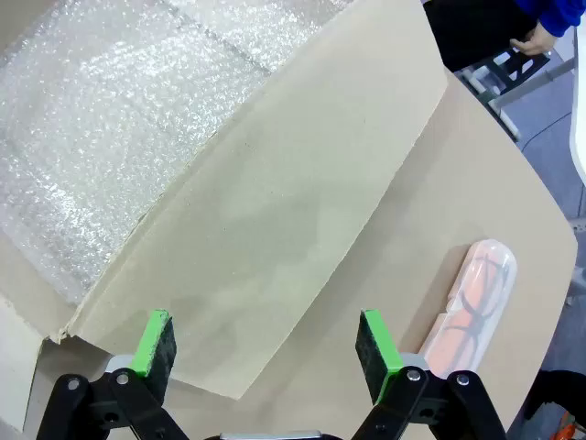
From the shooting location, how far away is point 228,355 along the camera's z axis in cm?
18.6

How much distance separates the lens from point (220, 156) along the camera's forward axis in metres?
0.148

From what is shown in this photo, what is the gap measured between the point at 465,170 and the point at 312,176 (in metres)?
0.195

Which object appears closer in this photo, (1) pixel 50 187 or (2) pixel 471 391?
(2) pixel 471 391

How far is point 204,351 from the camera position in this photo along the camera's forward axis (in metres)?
0.173

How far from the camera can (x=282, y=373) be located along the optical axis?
0.235 m

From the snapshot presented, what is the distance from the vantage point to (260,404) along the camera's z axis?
22.9 cm

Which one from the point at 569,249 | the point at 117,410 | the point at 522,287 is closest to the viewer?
the point at 117,410

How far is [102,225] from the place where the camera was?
201 mm

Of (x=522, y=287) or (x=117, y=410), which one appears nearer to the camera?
(x=117, y=410)

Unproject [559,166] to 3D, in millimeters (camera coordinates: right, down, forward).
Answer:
(1696, -380, 1598)

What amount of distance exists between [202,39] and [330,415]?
323 millimetres

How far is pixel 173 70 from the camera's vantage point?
0.225 m

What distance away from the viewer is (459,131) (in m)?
0.302

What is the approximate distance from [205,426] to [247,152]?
204mm

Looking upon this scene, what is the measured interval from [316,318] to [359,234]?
0.075 meters

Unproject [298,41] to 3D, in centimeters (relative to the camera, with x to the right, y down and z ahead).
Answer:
(0.4, -15.4, 24.8)

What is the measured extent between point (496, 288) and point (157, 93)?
359 mm

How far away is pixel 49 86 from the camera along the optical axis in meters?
0.199

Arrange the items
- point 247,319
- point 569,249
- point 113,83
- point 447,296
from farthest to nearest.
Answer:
1. point 569,249
2. point 447,296
3. point 113,83
4. point 247,319

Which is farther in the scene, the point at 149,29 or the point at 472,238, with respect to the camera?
the point at 472,238

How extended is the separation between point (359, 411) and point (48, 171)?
1.025ft

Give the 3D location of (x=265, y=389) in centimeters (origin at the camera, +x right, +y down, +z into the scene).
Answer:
(-2.1, 12.4, 23.1)
